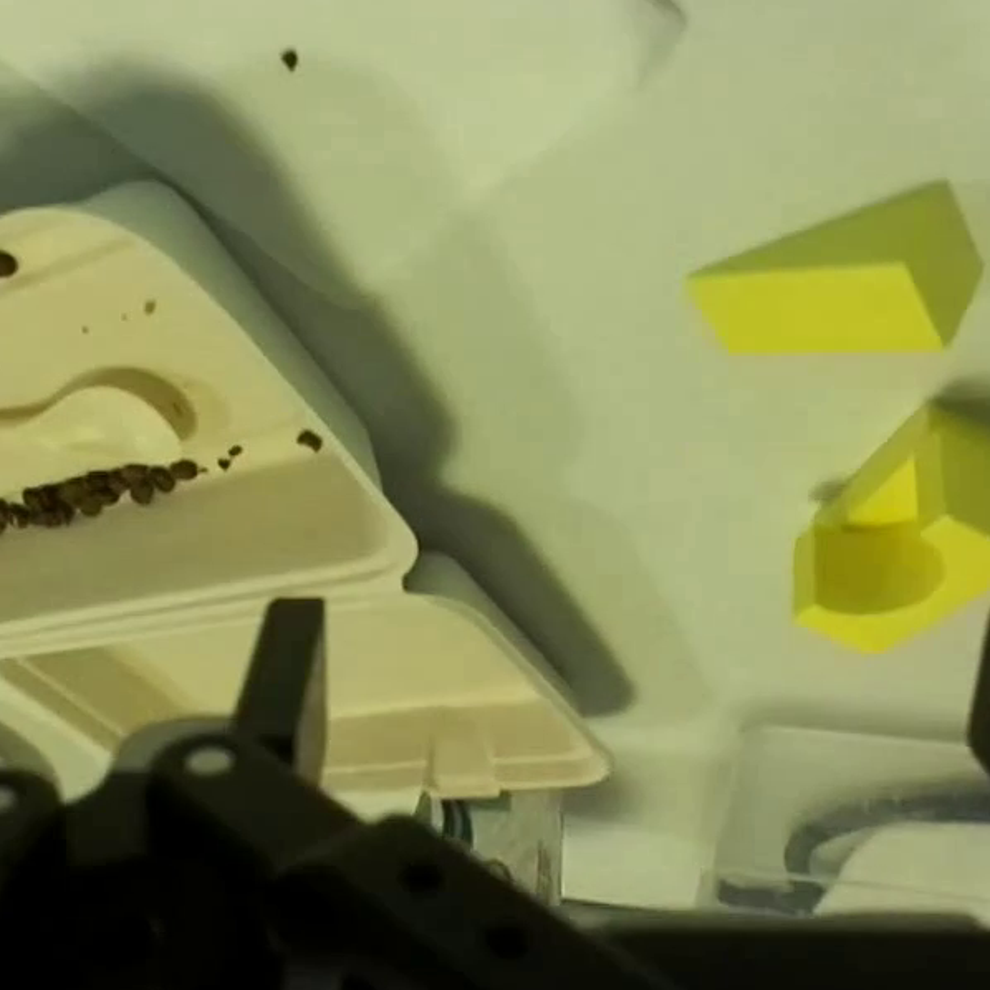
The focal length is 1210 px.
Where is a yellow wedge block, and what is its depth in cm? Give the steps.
Pixel: (855, 287)
Opposite edges: (722, 345), (977, 250)
Span in pixels = √((977 − 722)² + (345 − 250)²) = 272 px
Actual span ≈ 6.4 cm
Depth = focal length × actual span ÷ span in pixels = 1210 × 6.4 ÷ 272 = 28.5 cm
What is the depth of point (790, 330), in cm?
30.6
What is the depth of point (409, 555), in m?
0.363
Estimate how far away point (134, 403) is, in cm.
37.8
